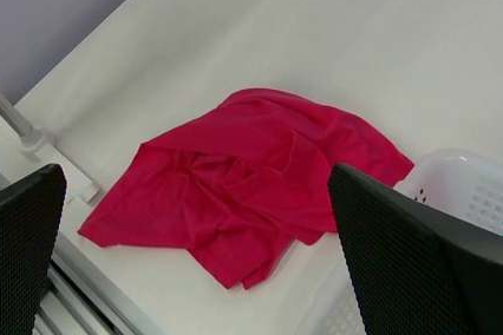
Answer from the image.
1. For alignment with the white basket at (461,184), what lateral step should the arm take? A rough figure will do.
10 inches to the right
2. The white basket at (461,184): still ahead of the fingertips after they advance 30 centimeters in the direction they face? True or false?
false
